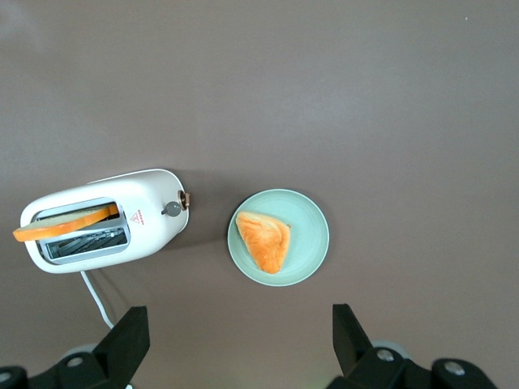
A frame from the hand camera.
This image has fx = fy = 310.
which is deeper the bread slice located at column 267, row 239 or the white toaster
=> bread slice
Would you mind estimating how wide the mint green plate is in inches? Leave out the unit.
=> 7.8
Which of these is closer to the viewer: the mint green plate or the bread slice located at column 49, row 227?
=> bread slice
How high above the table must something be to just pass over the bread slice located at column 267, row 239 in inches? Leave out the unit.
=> 1.8
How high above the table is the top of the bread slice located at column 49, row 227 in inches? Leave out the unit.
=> 8.8
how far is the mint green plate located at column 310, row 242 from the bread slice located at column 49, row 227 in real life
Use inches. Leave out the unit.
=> 17.3
